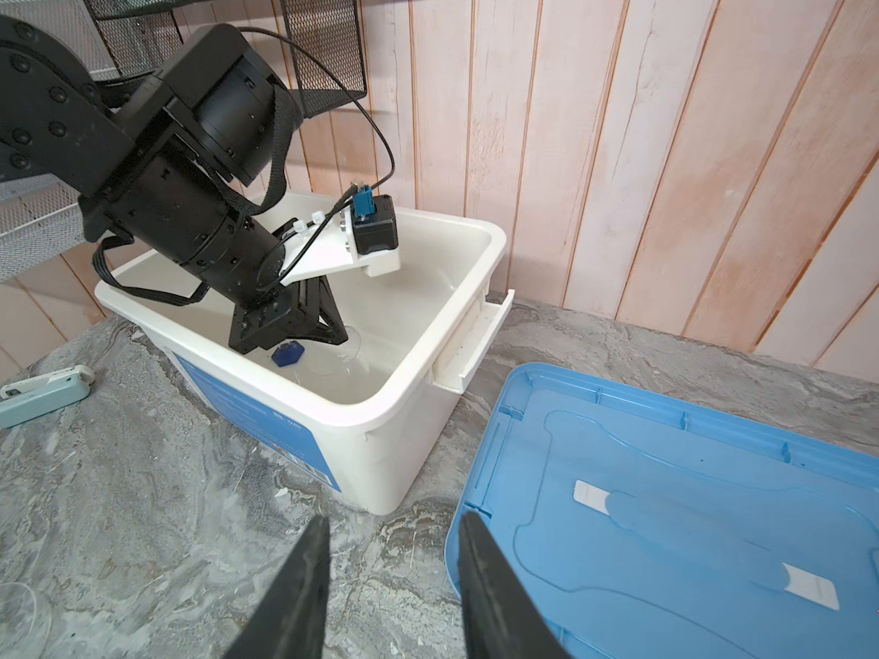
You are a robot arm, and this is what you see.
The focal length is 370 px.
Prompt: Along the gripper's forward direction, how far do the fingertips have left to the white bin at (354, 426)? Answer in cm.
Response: About 9.2 cm.

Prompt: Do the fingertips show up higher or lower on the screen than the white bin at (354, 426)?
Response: The fingertips are lower in the picture.

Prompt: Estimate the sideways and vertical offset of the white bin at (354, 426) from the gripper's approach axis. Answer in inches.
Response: You'd move 0.7 in left and 1.9 in down.

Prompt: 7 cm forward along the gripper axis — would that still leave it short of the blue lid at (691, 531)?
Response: yes

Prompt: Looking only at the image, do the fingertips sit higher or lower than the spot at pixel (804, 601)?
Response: The fingertips are higher in the image.

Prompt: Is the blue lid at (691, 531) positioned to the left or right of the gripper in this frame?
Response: right

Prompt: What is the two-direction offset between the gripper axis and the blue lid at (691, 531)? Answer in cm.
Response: Move the gripper 23.8 cm right and 18.0 cm down.

